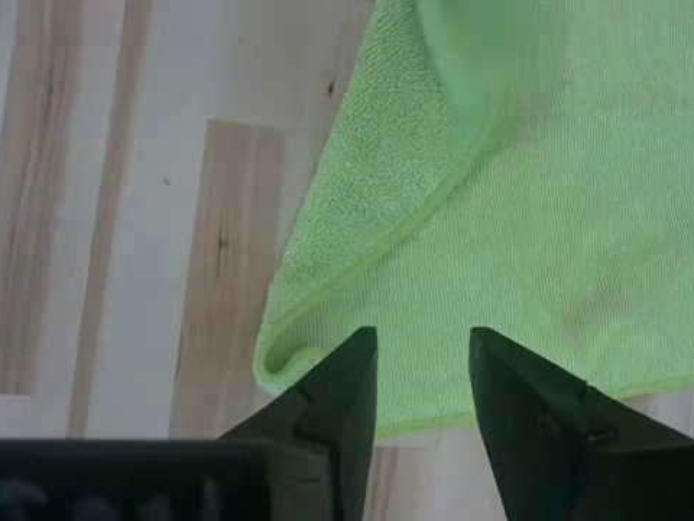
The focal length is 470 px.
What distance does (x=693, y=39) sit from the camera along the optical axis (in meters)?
0.264

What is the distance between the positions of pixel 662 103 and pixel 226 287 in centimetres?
26.5

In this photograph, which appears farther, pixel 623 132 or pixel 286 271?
pixel 623 132

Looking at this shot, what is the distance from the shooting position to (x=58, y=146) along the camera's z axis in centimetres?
22.3

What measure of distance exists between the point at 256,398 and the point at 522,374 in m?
0.177

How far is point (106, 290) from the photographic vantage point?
22.3 cm

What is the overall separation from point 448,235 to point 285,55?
122 millimetres

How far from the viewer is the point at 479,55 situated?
0.813 feet

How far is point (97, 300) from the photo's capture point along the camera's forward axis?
0.732ft

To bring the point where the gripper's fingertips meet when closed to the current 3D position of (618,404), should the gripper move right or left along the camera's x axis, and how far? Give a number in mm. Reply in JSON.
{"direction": "right", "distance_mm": 21}

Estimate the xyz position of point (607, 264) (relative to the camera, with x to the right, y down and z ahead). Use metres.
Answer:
(0.147, 0.002, 0.254)

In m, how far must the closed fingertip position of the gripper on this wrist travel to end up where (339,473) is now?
0.053

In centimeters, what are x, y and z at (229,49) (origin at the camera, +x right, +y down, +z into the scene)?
(-5.7, -10.2, 23.2)

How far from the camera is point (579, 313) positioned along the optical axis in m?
0.251

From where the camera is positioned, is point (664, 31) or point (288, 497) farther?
point (664, 31)

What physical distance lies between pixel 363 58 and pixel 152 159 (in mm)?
115

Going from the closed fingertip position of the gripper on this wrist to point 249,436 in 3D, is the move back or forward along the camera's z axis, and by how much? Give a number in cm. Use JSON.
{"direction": "back", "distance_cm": 4.8}

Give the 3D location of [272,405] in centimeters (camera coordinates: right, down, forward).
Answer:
(-1.1, 2.1, 6.8)

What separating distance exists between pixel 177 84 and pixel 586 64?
0.717 ft

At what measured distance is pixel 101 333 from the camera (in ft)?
0.731

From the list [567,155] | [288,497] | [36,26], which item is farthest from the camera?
[567,155]

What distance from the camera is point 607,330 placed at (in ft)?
0.831

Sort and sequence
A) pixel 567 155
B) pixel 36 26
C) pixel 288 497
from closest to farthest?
1. pixel 288 497
2. pixel 36 26
3. pixel 567 155

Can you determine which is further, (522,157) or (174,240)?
(522,157)

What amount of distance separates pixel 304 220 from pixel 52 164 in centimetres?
11.6

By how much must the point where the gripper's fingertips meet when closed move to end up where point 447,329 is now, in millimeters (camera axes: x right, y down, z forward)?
(35, 16, 134)

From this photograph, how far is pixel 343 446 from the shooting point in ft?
0.202
